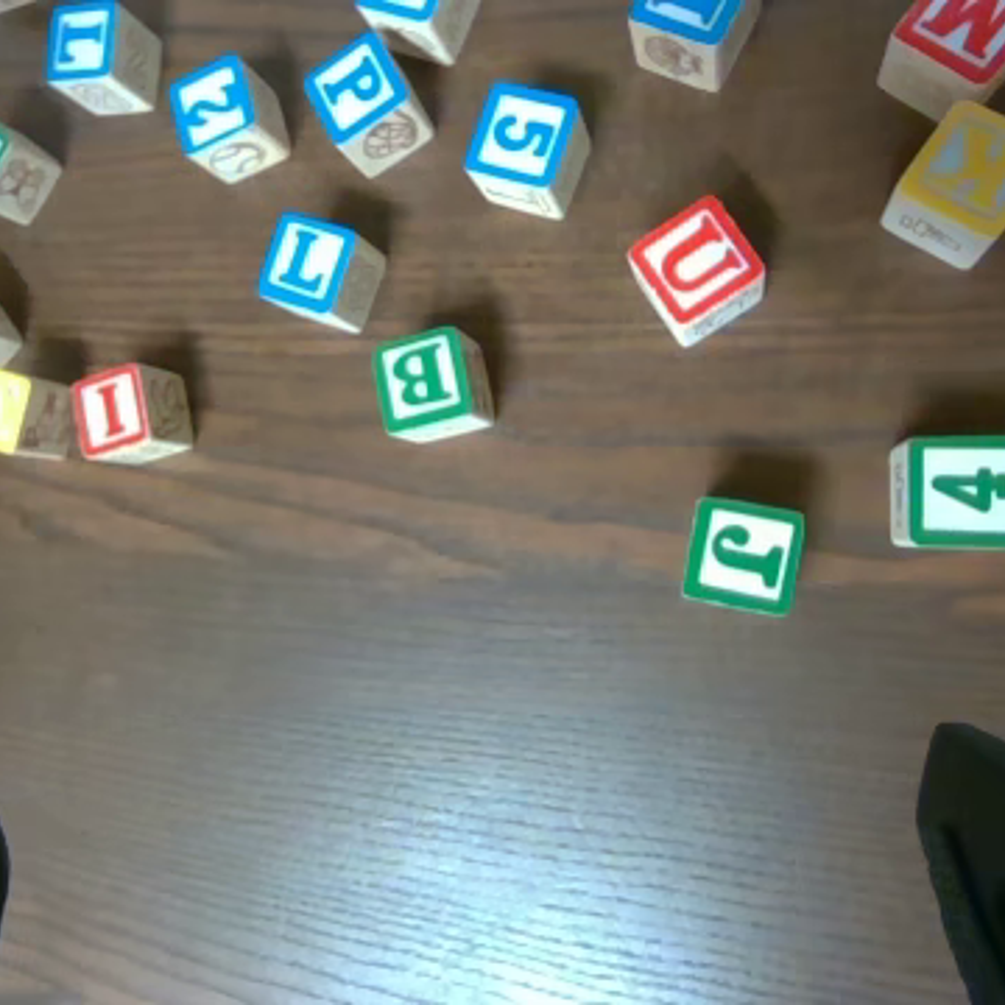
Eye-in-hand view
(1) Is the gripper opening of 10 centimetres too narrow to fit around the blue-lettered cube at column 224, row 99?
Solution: no
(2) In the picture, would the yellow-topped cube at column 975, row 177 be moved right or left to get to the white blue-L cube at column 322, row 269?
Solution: left
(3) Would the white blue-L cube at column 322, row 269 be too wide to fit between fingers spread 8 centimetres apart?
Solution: no
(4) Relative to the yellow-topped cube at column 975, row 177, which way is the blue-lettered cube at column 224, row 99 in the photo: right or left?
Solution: left
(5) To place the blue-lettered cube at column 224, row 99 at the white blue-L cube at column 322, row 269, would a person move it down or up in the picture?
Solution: down
